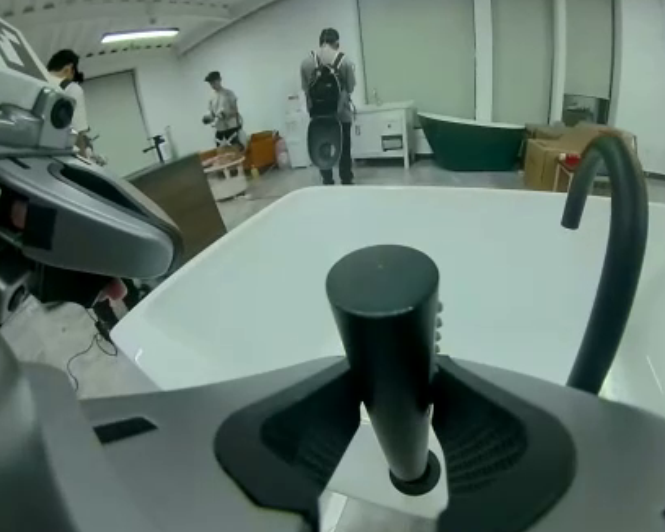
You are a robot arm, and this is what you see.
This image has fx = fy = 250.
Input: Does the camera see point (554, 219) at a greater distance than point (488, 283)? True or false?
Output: false
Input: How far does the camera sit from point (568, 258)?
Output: around 21.1in
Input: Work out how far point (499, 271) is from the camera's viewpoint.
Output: around 26.9in
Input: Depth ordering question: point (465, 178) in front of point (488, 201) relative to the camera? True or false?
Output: false
